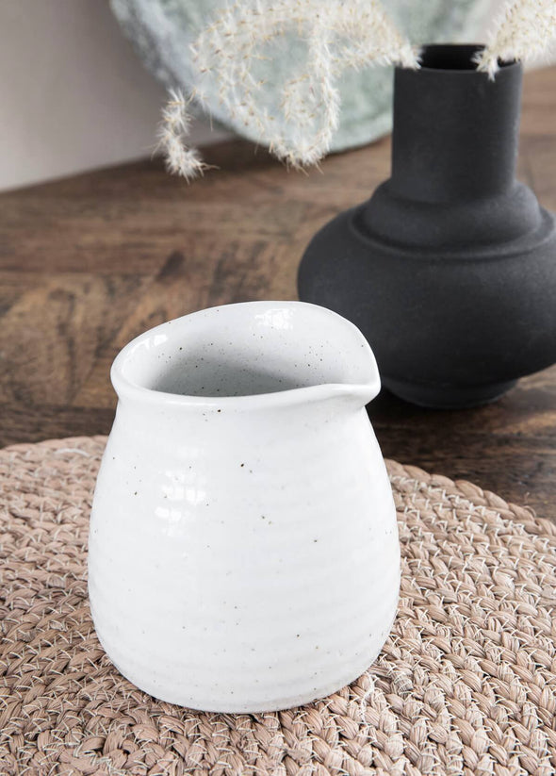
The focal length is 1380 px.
(1) For my lab report, what is the width of the vase neck at (455, 128)?
Solution: Approximately 4.5 cm
(2) How wide should I open the fingers to get around the ceramic milk jug at (244, 511)?
Solution: Approximately 7.5 cm
(3) Need the pitcher rim at (253, 398)'s length.
Solution: Approximately 6.5 cm
(4) Tell me how far it is between the pitcher rim at (253, 398) and the ceramic milk jug at (244, 511).
Solution: Approximately 2.8 cm
